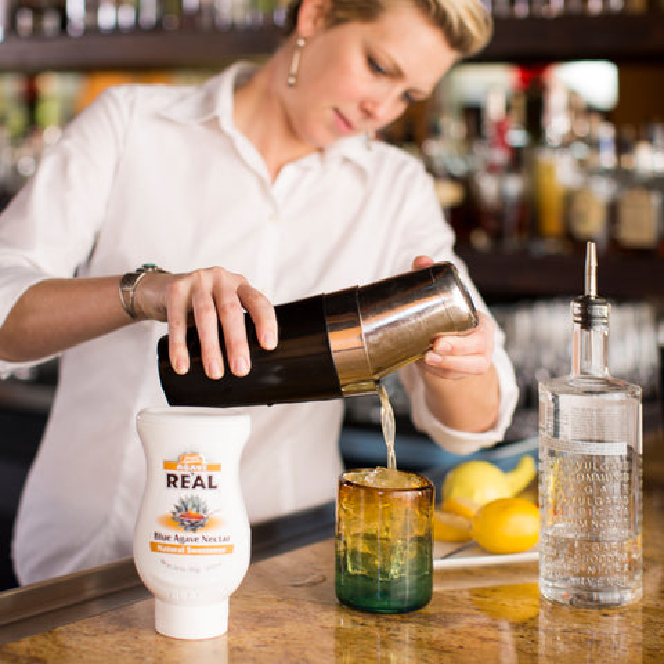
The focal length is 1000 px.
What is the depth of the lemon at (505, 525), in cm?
110.7
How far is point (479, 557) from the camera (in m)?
1.103
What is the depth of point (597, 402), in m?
1.016
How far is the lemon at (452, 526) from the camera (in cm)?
116.7
